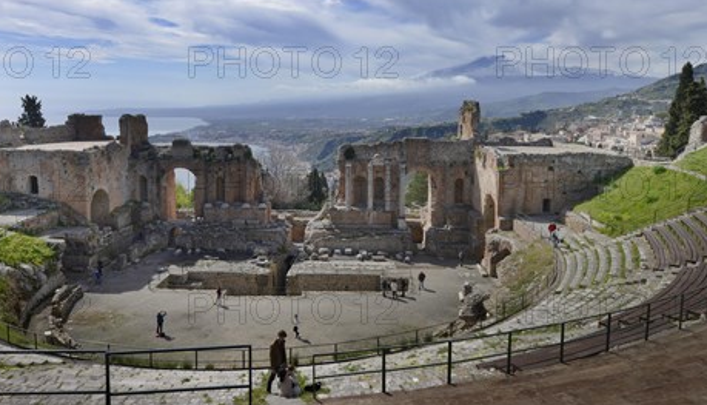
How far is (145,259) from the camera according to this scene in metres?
29.7

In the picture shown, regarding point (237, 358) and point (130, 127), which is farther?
point (130, 127)

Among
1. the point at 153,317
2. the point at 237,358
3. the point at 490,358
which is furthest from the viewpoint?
the point at 153,317

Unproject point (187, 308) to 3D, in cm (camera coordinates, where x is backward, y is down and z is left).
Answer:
(-2221, 416, 652)

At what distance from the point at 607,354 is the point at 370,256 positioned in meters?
20.8

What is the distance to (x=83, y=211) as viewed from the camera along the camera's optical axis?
29.3 metres

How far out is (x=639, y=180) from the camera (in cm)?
2761

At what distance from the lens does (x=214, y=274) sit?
1032 inches

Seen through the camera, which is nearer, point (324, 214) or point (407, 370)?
point (407, 370)

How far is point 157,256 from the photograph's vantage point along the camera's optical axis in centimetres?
3030

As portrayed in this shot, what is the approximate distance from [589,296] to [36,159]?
26.6 metres

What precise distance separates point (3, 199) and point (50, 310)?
31.4 feet

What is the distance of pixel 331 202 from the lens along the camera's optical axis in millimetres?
34775

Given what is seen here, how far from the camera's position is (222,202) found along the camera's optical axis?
114 feet

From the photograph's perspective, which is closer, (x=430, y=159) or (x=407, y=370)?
(x=407, y=370)

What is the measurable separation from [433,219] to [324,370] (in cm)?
2192

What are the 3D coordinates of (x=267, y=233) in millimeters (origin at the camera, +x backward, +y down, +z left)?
(-31986, 1732, 4876)

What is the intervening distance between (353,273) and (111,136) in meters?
22.7

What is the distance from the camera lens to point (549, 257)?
78.2 ft

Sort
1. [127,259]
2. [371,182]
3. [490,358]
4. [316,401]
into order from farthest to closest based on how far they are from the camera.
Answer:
[371,182], [127,259], [490,358], [316,401]

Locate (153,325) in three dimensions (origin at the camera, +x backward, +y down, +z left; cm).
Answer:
(-2045, 444, 723)

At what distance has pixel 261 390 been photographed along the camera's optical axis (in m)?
10.9

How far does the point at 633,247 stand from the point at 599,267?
1.70 meters
